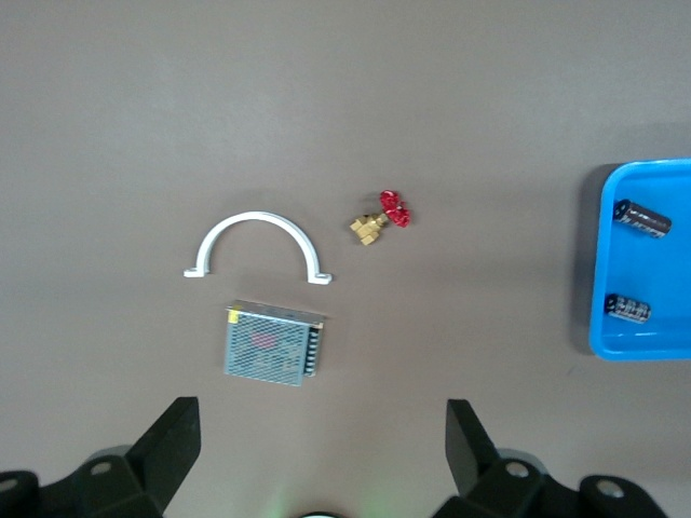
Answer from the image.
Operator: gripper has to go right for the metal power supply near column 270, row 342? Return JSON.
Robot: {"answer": false}
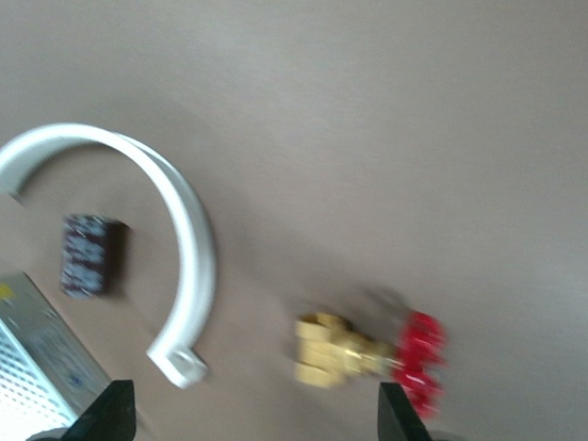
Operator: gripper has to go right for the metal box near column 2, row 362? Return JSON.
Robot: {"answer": false}
